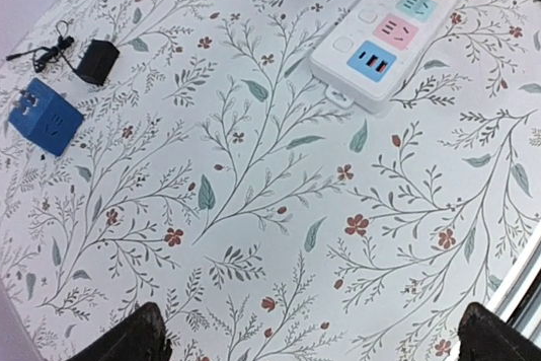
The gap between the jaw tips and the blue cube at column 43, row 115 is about 35.2 centimetres.
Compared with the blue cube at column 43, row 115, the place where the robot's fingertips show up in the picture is lower.
